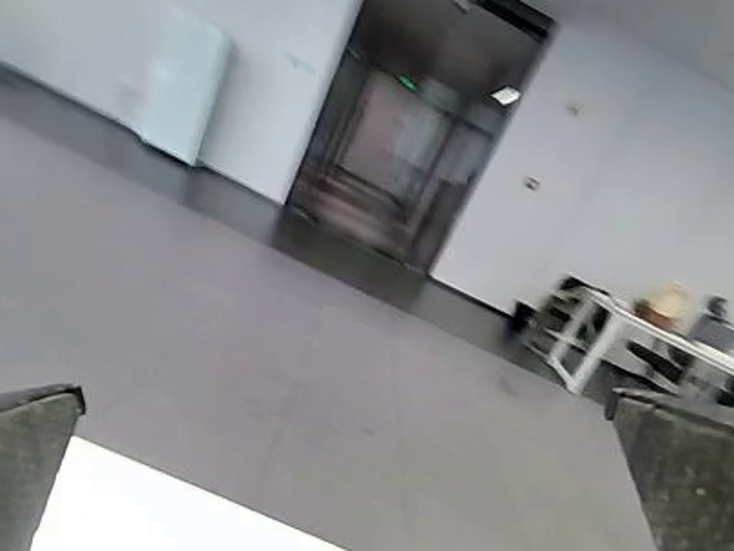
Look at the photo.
Can you tell if the point at (702, 468) is closer to the camera than the point at (169, 506)? (Y/N)
Y
The point at (617, 414) and the point at (707, 492): which is further from the camera? Reply in plain English.
The point at (617, 414), I'd say.
Relative to the camera, is the point at (637, 430) farther off than the point at (203, 504)? (Y/N)
N
Please report the distance between the lens and the point at (8, 466). Answer in inches. Reply in plain English.
I'd estimate 2.8 in.
dist the point at (637, 430) to the point at (702, 468)? Answer in inches. Reply in plain English.
I'd say 0.6 in.
Based on this photo, what's the distance between the point at (169, 506) and the point at (203, 504)? Answer in inches. Reply in plain English.
Roughly 0.9 in in a straight line.
Estimate the real-world distance between the point at (707, 492) and the point at (617, 414). Answer in inches. Reply in plain English.
Around 0.9 in, point to point.
